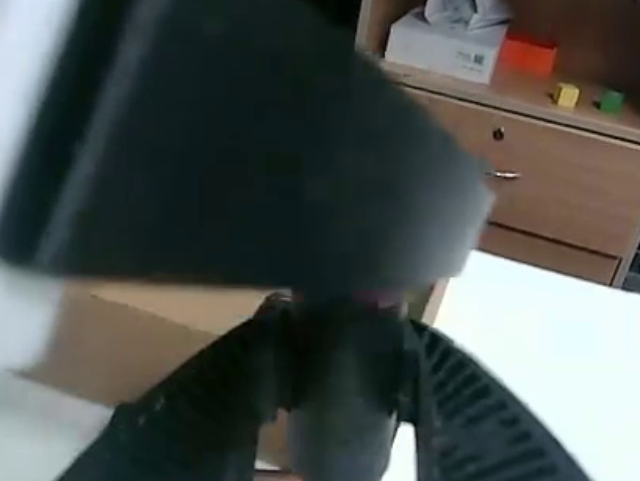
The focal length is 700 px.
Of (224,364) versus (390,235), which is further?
(224,364)

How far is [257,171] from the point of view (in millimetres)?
67

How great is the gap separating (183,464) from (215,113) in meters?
0.051

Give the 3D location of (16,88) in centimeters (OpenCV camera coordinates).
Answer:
(-2.4, -1.2, 5.7)

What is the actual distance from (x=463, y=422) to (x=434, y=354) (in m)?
0.021

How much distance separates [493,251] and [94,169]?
1.357 meters

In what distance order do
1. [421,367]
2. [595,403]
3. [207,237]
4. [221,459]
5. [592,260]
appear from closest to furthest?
[207,237], [221,459], [421,367], [595,403], [592,260]

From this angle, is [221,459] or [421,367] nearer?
[221,459]

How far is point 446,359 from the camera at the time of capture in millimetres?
116

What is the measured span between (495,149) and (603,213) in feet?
0.743

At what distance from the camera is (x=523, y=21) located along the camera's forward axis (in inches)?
57.63

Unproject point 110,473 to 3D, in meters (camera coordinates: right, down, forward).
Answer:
(-0.026, 0.029, 0.091)

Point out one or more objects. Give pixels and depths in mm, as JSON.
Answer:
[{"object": "tissue box", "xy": [454, 39], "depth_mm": 1297}]

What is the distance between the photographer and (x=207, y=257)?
0.067 meters

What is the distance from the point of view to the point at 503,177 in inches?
50.56

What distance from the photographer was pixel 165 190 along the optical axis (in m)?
0.063

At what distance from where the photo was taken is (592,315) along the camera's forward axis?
0.401m

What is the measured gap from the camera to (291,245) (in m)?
0.072
